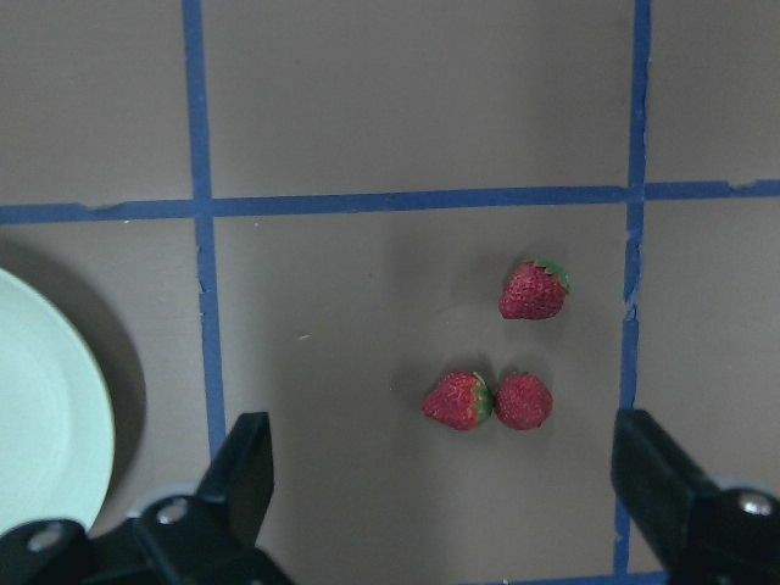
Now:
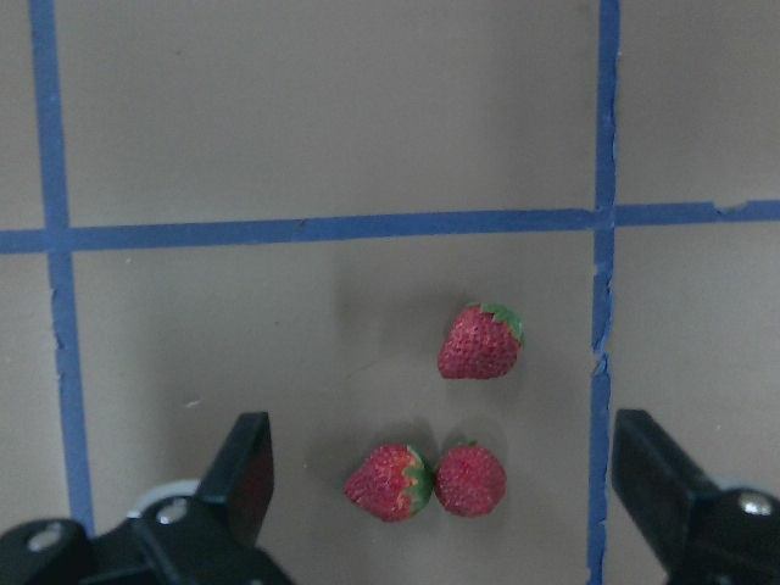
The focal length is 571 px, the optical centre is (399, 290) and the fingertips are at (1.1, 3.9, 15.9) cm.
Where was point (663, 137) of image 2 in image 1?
[686, 127]
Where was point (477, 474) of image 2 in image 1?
[529, 394]
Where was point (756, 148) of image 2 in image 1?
[764, 136]
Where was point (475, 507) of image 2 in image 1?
[528, 419]
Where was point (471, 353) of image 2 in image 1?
[527, 298]
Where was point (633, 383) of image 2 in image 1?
[657, 328]
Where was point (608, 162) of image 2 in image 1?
[639, 148]
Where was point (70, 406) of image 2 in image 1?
[209, 337]
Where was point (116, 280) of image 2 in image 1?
[246, 240]
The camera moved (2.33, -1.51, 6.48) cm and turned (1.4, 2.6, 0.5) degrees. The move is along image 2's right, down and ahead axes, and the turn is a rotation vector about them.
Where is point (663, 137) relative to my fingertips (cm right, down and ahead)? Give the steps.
Same point in image 1: (686, 127)
Lens distortion: small
Corrected for the turn = (686, 127) rotated by (-1.4, -2.6, -0.5) degrees = (651, 143)
Parallax in x = 651 - 663 = -12 px
Pixels from centre = 651 - 399 = 252 px
Depth = (focal length * move right - pixels from centre * move ahead) / parallax = (571 * 2.33 - 252 * 6.48) / (-12) = (1330.43 - 1632.96) / (-12) = -302.53 / (-12) = 25.2 cm
Right of the camera = (x - centre x) * depth / focal length = (663 - 399) * 25.2 / 571 = 11.7 cm
Down from the camera = (y - centre y) * depth / focal length = (137 - 290) * 25.2 / 571 = -6.8 cm
From the fingertips = (right, down, depth) - fingertips = (11.7, -6.8, 25.2) - (1.1, 3.9, 15.9) = (10.6, -10.7, 9.3) cm
Between the fingers? no
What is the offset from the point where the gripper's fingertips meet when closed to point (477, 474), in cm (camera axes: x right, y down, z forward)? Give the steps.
Same point in image 1: (529, 394)
Lens distortion: small
Corrected for the turn = (529, 394) rotated by (-1.4, -2.6, -0.5) degrees = (504, 406)
Parallax in y = 406 - 474 = -68 px
Pixels from centre = 406 - 290 = 116 px
Depth = (focal length * move down - pixels from centre * move ahead) / parallax = (571 * (-1.51) - 116 * 6.48) / (-68) = (-862.21 - 751.68) / (-68) = -1613.89 / (-68) = 23.7 cm
Right of the camera = (x - centre x) * depth / focal length = (477 - 399) * 23.7 / 571 = 3.2 cm
Down from the camera = (y - centre y) * depth / focal length = (474 - 290) * 23.7 / 571 = 7.6 cm
From the fingertips = (right, down, depth) - fingertips = (3.2, 7.6, 23.7) - (1.1, 3.9, 15.9) = (2.1, 3.7, 7.8) cm
Between the fingers? no
